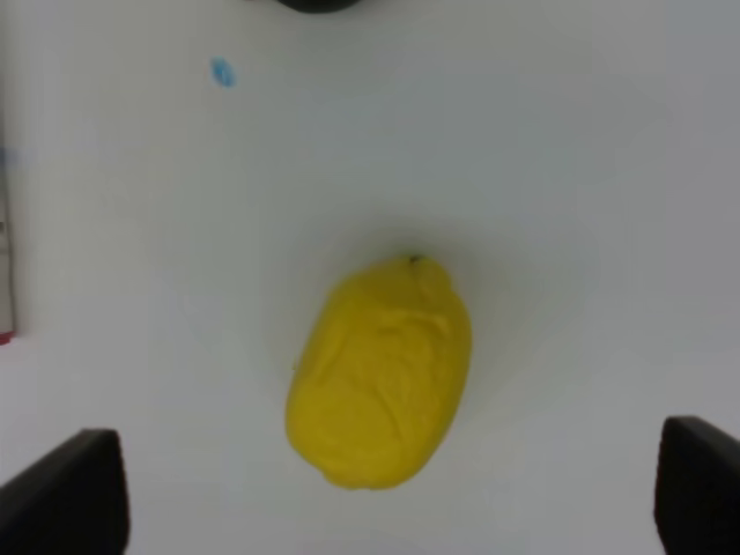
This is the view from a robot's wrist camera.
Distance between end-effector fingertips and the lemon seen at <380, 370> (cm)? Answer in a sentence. I estimate 11.4 cm.
